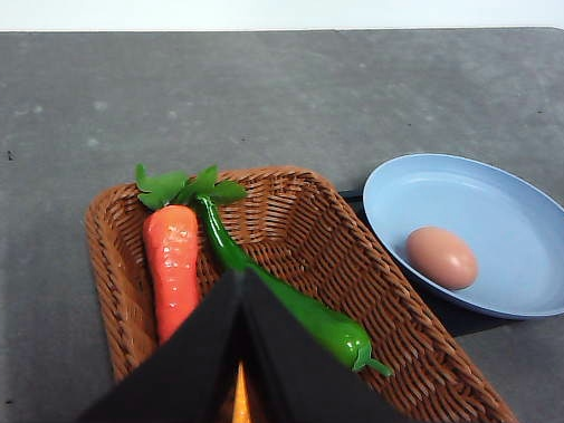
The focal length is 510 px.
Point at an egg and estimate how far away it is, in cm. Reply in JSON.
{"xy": [439, 255], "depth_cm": 40.7}
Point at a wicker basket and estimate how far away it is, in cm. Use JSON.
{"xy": [293, 221], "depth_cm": 42.9}
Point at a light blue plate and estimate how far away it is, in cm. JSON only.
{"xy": [531, 248], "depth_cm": 48.1}
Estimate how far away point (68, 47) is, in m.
0.683
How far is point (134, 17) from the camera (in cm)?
74.3
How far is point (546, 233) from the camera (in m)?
0.488
